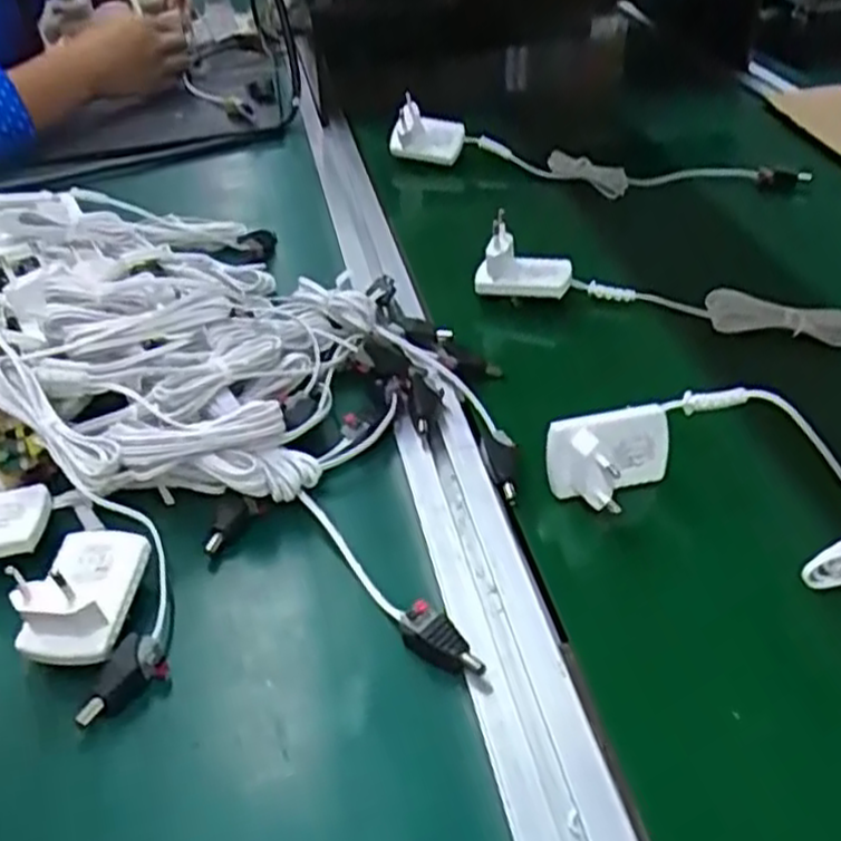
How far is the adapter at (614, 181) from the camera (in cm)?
68.7
